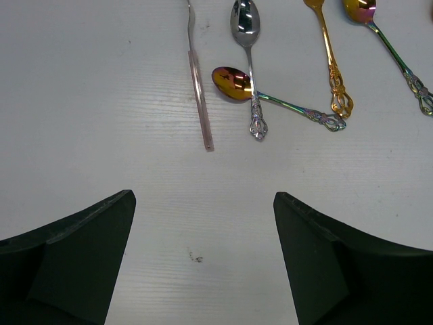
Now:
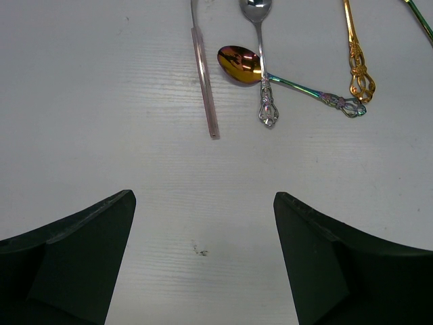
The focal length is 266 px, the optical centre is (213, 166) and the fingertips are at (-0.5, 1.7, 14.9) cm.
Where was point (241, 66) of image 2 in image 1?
[233, 84]
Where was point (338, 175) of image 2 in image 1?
[323, 183]
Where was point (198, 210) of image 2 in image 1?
[194, 218]
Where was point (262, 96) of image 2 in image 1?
[253, 112]
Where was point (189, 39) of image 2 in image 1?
[186, 60]
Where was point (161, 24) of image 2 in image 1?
[160, 47]
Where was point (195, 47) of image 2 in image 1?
[192, 68]
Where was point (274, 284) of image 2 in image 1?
[266, 289]
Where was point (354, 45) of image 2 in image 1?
[333, 67]
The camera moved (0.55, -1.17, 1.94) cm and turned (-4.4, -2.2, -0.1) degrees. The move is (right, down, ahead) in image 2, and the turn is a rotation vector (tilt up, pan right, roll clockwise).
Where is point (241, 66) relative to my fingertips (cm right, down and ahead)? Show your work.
Match in image 1: (233, 84)
Lens distortion: small
Corrected for the turn = (233, 84) rotated by (4.4, 2.2, 0.1) degrees = (244, 61)
Disparity in y = 61 - 66 = -5 px, too small to triangulate
Estimated depth ≈ 26.3 cm
Right of the camera = (x - centre x) × depth / focal length = (241 - 213) × 26.3 / 266 = 2.8 cm
Down from the camera = (y - centre y) × depth / focal length = (66 - 166) × 26.3 / 266 = -9.9 cm
From the fingertips = (right, down, depth) - fingertips = (2.8, -9.9, 26.3) - (-0.5, 1.7, 14.9) = (3.3, -11.6, 11.4) cm
Would the fingertips close on that exact spot? no
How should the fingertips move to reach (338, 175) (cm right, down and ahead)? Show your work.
Match in image 1: (323, 183)
Lens distortion: small, but the point shifts too little to triangulate reliably
Estimated depth ≈ 27.7 cm
Right of the camera = (x - centre x) × depth / focal length = (338 - 213) × 27.7 / 266 = 13.0 cm
Down from the camera = (y - centre y) × depth / focal length = (175 - 166) × 27.7 / 266 = 0.9 cm
From the fingertips = (right, down, depth) - fingertips = (13.0, 0.9, 27.7) - (-0.5, 1.7, 14.9) = (13.5, -0.8, 12.8) cm
Would the fingertips close on that exact spot? no
